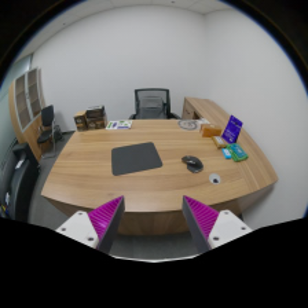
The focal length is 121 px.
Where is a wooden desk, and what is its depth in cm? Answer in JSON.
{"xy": [96, 176], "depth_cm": 54.3}
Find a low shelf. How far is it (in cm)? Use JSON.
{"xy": [92, 120], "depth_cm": 80.5}
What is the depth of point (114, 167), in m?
0.59
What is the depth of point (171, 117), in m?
1.47
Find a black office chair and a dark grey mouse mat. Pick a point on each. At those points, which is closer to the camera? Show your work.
Black office chair: at (150, 105), depth ≈ 127.8 cm
Dark grey mouse mat: at (133, 160), depth ≈ 63.1 cm
Compare the depths: 63.1 < 127.8
Closer: dark grey mouse mat
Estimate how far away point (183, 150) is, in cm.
70.1
